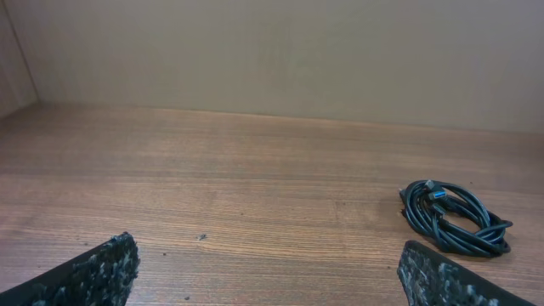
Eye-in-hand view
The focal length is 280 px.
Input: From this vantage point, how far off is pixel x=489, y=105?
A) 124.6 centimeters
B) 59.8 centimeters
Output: B
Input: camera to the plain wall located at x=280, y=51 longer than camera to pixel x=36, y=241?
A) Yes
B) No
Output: A
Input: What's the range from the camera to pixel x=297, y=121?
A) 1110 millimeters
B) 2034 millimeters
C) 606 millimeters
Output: C
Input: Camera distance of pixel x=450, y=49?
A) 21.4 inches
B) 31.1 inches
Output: A
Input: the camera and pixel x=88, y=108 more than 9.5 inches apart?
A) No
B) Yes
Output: B
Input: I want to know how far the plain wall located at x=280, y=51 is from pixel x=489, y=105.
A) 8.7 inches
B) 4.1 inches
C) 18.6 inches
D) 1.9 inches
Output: C
